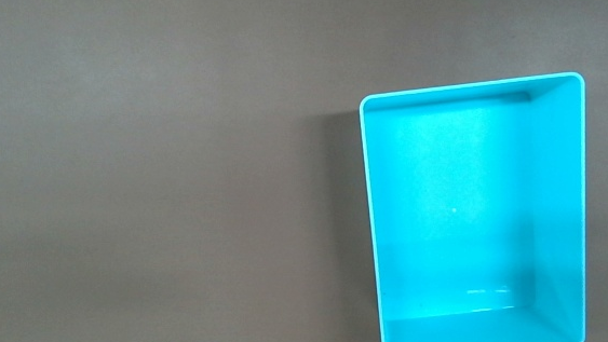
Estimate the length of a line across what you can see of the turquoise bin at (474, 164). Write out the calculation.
True size ≈ 25.1 cm
Edges: (372, 229), (584, 209)
Apparent size = √((584 − 372)² + (229 − 209)²) = 213 px
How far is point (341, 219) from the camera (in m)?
0.566
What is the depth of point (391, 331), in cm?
56.7
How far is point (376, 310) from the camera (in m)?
0.586
